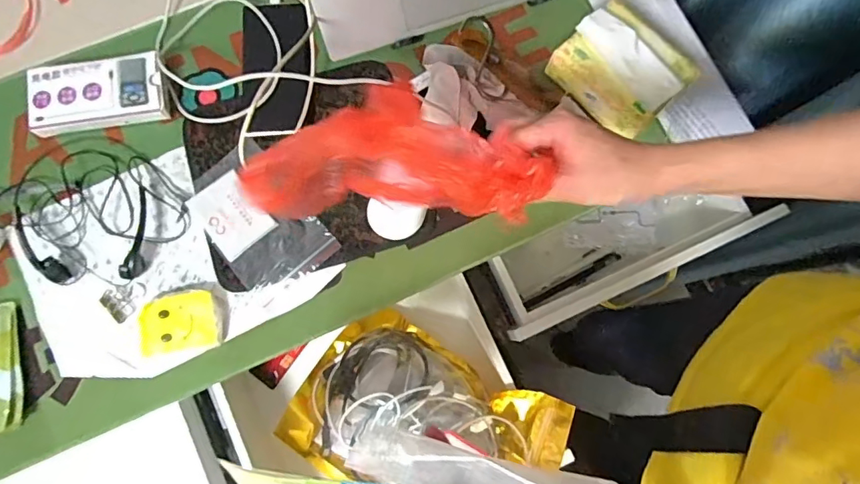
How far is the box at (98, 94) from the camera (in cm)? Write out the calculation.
Edge pixels: (26, 105), (163, 84)
True span ≈ 14.6 cm
Span in the image = √((163 − 26)² + (105 − 84)²) = 139 px
Focal length ≈ 510 px
Depth = focal length × true span / span in the image = 510 × 14.6 / 139 = 53.6 cm
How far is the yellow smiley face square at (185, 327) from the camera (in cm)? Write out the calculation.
Edge pixels: (137, 322), (221, 322)
True span ≈ 8.2 cm
Span in the image = 221 − 137 = 84 px
Depth = focal length × true span / span in the image = 510 × 8.2 / 84 = 49.8 cm
